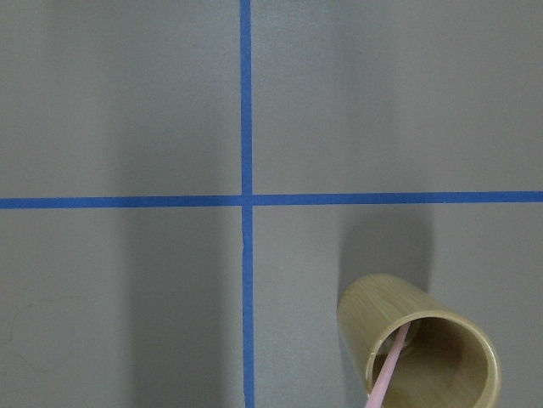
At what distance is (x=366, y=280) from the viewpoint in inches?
13.47

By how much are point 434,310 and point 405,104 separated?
19.7 centimetres

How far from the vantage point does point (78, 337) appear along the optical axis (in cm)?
37.1

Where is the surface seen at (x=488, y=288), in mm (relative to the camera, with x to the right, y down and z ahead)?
(197, 78, 358)

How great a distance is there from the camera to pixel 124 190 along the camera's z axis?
0.367 metres

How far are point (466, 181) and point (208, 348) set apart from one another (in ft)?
0.930

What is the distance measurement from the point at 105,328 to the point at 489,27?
0.449 m

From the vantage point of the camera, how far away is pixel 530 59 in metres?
0.353

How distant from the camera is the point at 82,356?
37.1 centimetres

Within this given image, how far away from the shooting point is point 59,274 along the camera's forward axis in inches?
14.58

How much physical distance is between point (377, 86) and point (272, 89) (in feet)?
0.312

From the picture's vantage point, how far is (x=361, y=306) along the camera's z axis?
29.9 cm

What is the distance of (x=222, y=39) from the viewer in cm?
36.1

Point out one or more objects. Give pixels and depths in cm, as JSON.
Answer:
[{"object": "chopstick", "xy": [385, 375], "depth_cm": 24.7}, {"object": "bamboo cup", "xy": [421, 348], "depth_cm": 33.2}]

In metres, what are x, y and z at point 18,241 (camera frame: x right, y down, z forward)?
(-0.241, 0.037, 0.371)
